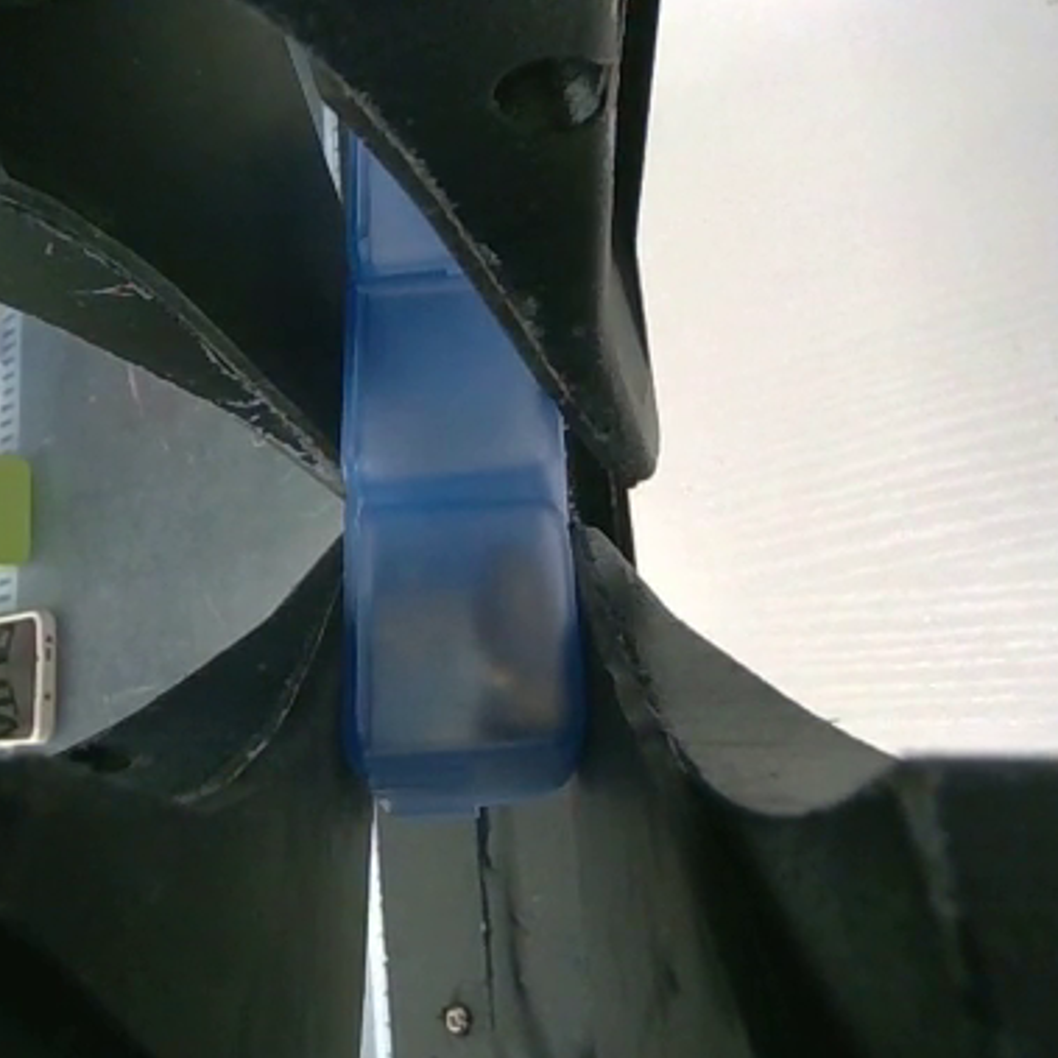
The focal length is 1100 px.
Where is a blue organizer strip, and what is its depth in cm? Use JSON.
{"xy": [464, 721], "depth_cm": 10.4}
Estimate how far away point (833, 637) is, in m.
0.334
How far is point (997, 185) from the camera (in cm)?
31.6
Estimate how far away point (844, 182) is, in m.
0.349
